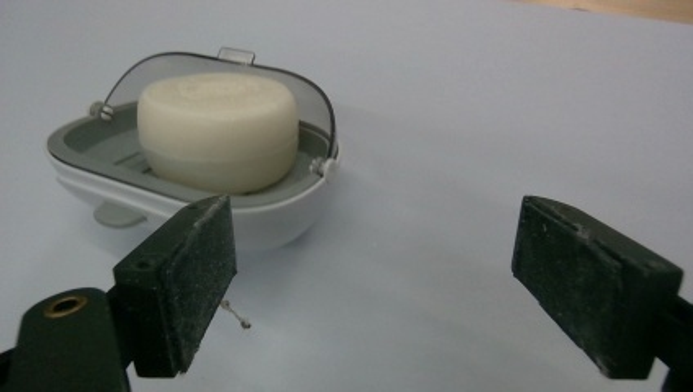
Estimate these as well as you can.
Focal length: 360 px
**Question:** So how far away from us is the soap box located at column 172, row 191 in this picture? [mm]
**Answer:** Maybe 151 mm.

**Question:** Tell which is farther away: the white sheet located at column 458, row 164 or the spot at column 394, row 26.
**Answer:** Probably the spot at column 394, row 26.

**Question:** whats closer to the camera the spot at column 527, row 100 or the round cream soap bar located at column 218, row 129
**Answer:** It looks like the round cream soap bar located at column 218, row 129 is nearer.

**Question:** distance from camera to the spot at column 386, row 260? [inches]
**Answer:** 6.8 in from the camera.

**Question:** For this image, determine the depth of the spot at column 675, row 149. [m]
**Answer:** Roughly 0.183 m.

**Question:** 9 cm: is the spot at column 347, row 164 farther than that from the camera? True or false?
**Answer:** true

